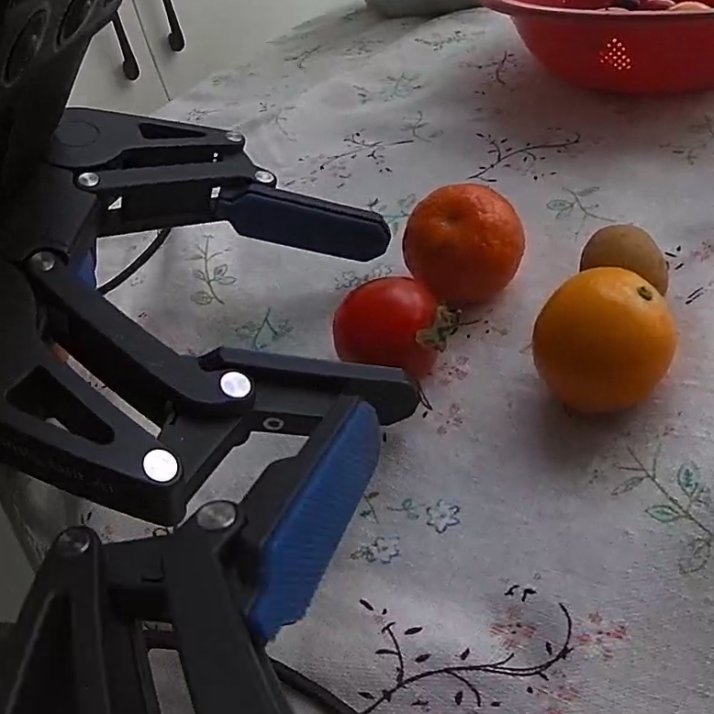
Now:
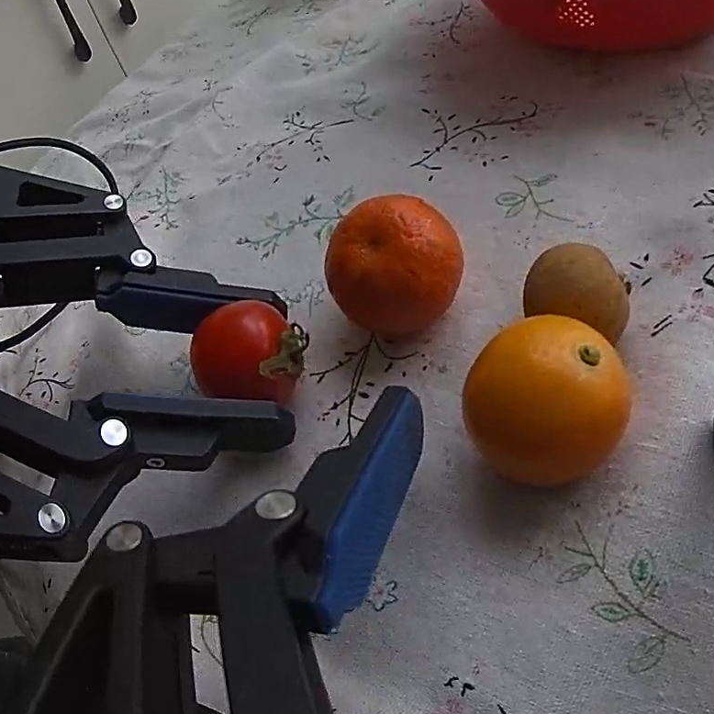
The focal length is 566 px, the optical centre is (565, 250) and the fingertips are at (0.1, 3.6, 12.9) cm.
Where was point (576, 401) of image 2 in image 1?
[634, 328]
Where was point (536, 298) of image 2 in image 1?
[594, 262]
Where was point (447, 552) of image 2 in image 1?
[509, 479]
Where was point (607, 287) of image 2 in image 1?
[652, 256]
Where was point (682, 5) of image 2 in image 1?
[705, 53]
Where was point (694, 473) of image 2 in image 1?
out of view
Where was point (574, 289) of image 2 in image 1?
[625, 255]
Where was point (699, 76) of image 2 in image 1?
out of view
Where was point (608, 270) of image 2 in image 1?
[652, 244]
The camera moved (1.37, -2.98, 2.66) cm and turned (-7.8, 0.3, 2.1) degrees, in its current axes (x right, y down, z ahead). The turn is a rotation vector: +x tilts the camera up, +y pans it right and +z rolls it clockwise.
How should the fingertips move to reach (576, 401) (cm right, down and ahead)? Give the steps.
Match in image 1: (634, 328)
Lens distortion: small
With the camera's turn undone = (634, 328) rotated by (7.8, -0.3, -2.1) degrees = (632, 248)
Shift in y = 248 - 401 = -153 px
Pixels from centre = 248 - 250 = -2 px
Depth = (focal length · move down - pixels from centre · move ahead) / shift = (566 · (-2.98) - (-2) · 2.66) / (-153) = (-1686.68 - (-5.32)) / (-153) = -1681.36 / (-153) = 11.0 cm
Right of the camera = (x - centre x) · depth / focal length = (576 - 565) · 11.0 / 566 = 0.2 cm
Down from the camera = (y - centre y) · depth / focal length = (401 - 250) · 11.0 / 566 = 2.9 cm
Offset = (right, down, depth) - fingertips = (0.2, 2.9, 11.0) - (0.1, 3.6, 12.9) = (0.1, -0.7, -1.9) cm
If I closed now, would that point be between the fingertips? maybe
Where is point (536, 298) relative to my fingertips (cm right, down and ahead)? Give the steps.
Match in image 1: (594, 262)
Lens distortion: small
With the camera's turn undone = (594, 262) rotated by (7.8, -0.3, -2.1) degrees = (590, 184)
Shift in y = 184 - 298 = -114 px
Pixels from centre = 184 - 250 = -66 px
Depth = (focal length · move down - pixels from centre · move ahead) / shift = (566 · (-2.98) - (-66) · 2.66) / (-114) = (-1686.68 - (-175.56)) / (-114) = -1511.12 / (-114) = 13.3 cm
Right of the camera = (x - centre x) · depth / focal length = (536 - 565) · 13.3 / 566 = -0.7 cm
Down from the camera = (y - centre y) · depth / focal length = (298 - 250) · 13.3 / 566 = 1.1 cm
Offset = (right, down, depth) - fingertips = (-0.7, 1.1, 13.3) - (0.1, 3.6, 12.9) = (-0.8, -2.5, 0.4) cm
If I closed now, would that point be between the fingertips? no
